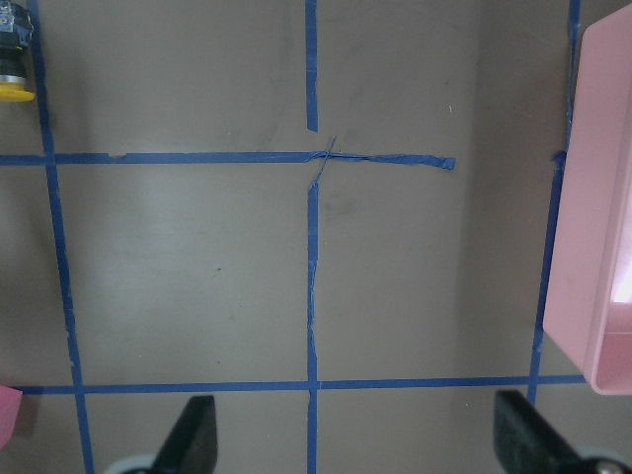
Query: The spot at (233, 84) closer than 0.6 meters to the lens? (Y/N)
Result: Y
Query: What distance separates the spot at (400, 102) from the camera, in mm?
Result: 420
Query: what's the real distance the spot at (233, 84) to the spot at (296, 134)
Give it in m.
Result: 0.072
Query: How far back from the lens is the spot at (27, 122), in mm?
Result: 414
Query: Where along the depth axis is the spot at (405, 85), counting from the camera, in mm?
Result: 416
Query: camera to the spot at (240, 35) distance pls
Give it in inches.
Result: 15.8
